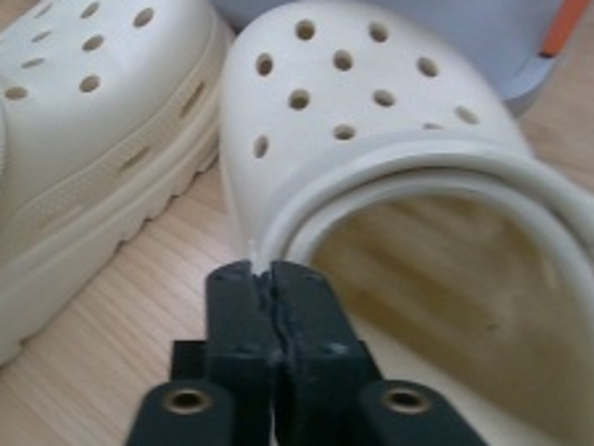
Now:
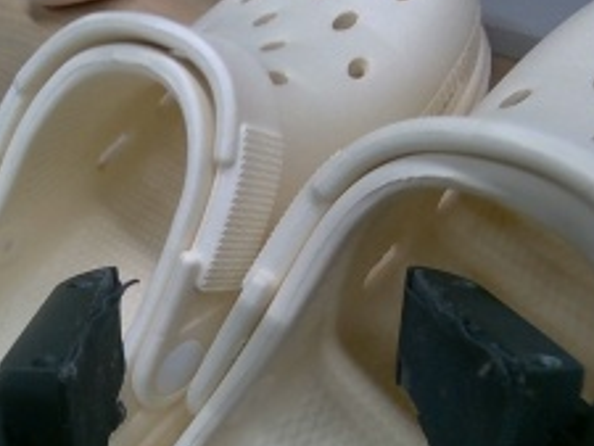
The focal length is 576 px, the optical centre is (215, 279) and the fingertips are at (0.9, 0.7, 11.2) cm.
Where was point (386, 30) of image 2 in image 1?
[120, 52]
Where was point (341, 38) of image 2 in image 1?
[85, 58]
